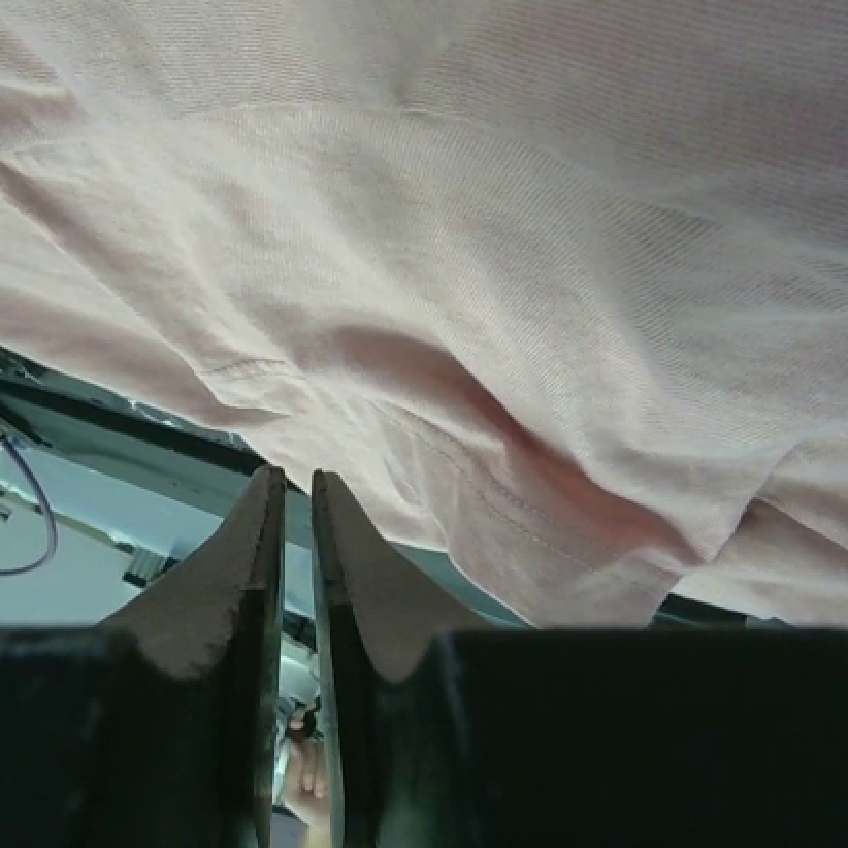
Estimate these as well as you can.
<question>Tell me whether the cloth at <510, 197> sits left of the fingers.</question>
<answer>No</answer>
